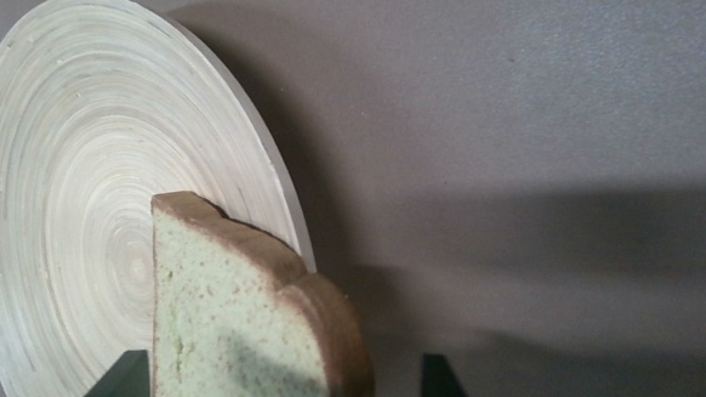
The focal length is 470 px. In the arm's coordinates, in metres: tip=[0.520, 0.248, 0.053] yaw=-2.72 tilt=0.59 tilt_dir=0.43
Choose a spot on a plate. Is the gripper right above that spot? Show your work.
Plate: pixel (106, 108)
Spot straight below the gripper: (290, 367)
Error right in the image ≈ -0.157 m
Error up in the image ≈ 0.098 m
Image right, in the arm's axes = (cos(yaw), sin(yaw)) = (cos(-2.72), sin(-2.72)) = (-0.912, -0.409)
Image up, in the arm's axes = (-sin(yaw), cos(yaw)) = (0.409, -0.912)
Move = error right * image right + error up * image up = -0.157 * (-0.912, -0.409) + 0.098 * (0.409, -0.912) = (0.183, -0.025) m
Target = tip + move = (0.520, 0.248) + (0.183, -0.025) = (0.703, 0.223) m
Distance to move = sqrt(0.183^2 + (-0.025)^2) = 0.185 m
Lined up (within 0.02 m)? 0.185 >= 0.02, so no
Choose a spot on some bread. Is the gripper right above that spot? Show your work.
Bread: pixel (265, 381)
Spot straight below the gripper: (290, 367)
Error right in the image ≈ -0.008 m
Error up in the image ≈ -0.006 m
Image right, in the arm's axes = (cos(yaw), sin(yaw)) = (cos(-2.72), sin(-2.72)) = (-0.912, -0.409)
Image up, in the arm's axes = (-sin(yaw), cos(yaw)) = (0.409, -0.912)
Move = error right * image right + error up * image up = -0.008 * (-0.912, -0.409) + (-0.006) * (0.409, -0.912) = (0.005, 0.009) m
Target = tip + move = (0.520, 0.248) + (0.005, 0.009) = (0.525, 0.257) m
Distance to move = sqrt(0.005^2 + 0.009^2) = 0.010 m
Lined up (within 0.02 m)? 0.010 < 0.02, so yes
